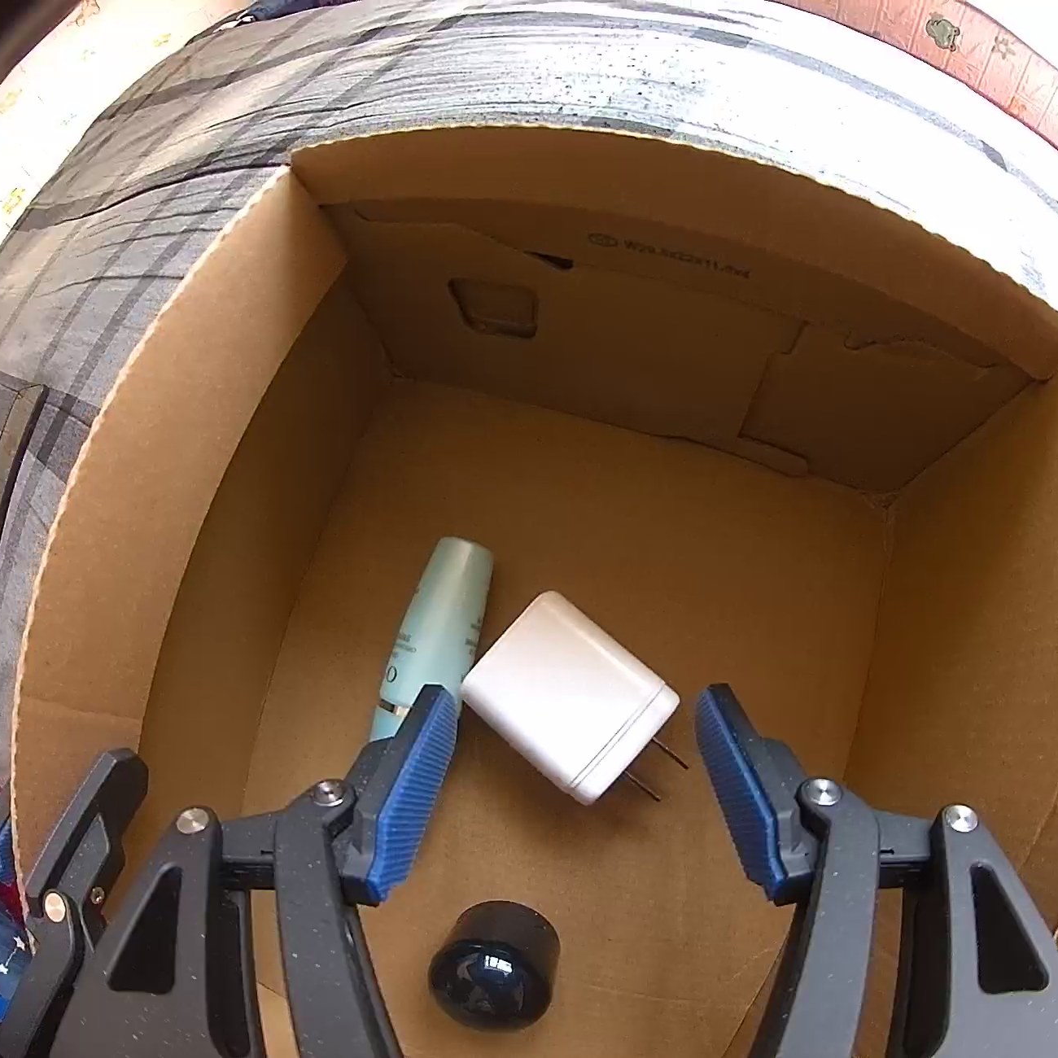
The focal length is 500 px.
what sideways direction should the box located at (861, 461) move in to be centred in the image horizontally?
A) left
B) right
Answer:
A) left
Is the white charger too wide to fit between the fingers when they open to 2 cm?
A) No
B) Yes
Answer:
B) Yes
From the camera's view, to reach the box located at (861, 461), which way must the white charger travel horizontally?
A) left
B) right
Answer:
B) right
